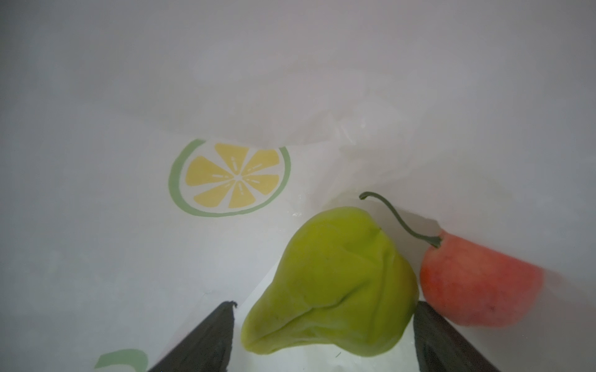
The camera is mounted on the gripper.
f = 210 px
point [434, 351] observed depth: 7.5 cm.
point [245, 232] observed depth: 16.5 cm.
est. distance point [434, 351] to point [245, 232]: 13.4 cm.
